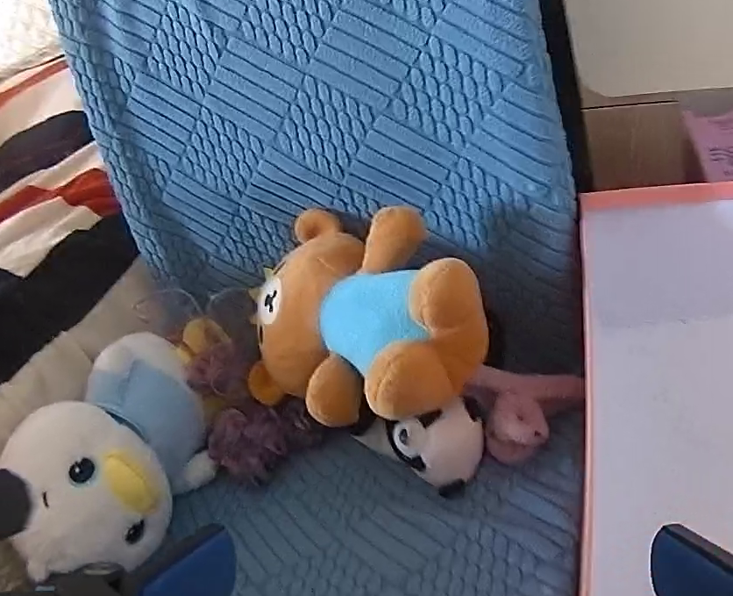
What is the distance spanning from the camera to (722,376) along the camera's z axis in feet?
1.25

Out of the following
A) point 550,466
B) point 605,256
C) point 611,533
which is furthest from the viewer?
point 605,256

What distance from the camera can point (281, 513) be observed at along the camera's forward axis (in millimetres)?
405

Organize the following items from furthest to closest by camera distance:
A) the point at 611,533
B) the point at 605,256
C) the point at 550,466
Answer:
the point at 605,256, the point at 550,466, the point at 611,533

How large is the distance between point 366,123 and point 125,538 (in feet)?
0.97

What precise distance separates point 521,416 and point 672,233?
0.538 feet

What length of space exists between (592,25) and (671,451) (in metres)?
0.27

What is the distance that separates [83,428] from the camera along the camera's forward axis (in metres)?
0.37

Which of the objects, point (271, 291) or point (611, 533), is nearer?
point (611, 533)

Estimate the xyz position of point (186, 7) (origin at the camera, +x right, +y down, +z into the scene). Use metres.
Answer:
(-0.123, -0.195, 0.392)

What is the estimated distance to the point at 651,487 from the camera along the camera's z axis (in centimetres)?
33.4

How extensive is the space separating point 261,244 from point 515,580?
0.30 m

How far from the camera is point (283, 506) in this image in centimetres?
41.0

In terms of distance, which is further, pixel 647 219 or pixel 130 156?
pixel 130 156

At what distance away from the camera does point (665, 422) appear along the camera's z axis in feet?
1.21

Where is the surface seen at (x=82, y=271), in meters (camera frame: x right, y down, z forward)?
(-0.238, -0.027, 0.507)

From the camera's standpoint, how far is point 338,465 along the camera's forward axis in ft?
1.39

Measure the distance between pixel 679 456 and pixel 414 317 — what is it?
181mm

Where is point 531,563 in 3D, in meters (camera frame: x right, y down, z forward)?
(0.087, 0.142, 0.318)

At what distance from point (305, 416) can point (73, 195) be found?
333 millimetres

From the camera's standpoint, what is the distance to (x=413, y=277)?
0.36 meters

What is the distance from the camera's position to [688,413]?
0.37 m
